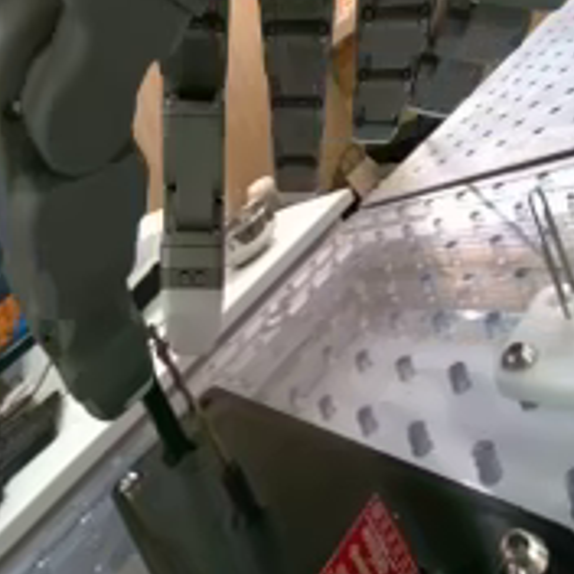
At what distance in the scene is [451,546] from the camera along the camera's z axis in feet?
0.34

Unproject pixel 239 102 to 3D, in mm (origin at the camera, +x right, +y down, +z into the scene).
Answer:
(-314, -915, 2938)

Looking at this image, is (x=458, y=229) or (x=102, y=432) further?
(x=102, y=432)

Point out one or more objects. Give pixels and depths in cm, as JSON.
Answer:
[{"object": "black plate", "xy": [295, 490], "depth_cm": 14.8}]

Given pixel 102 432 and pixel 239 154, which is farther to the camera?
pixel 239 154

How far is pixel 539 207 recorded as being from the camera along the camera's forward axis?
220mm

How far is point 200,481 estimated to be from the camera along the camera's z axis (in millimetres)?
183

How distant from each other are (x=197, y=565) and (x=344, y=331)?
0.12 meters

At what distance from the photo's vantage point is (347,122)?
3417 millimetres

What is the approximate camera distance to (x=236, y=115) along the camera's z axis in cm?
291.9

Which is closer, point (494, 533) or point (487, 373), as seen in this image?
point (494, 533)

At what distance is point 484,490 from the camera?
122 millimetres

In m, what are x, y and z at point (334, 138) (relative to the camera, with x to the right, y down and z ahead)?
(0.349, -0.835, 3.364)

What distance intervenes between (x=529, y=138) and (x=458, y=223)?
0.08 metres

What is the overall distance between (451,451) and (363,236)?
20.3 centimetres

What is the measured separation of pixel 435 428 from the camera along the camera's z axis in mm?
148

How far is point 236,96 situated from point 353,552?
3018mm

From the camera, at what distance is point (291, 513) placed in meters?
0.14
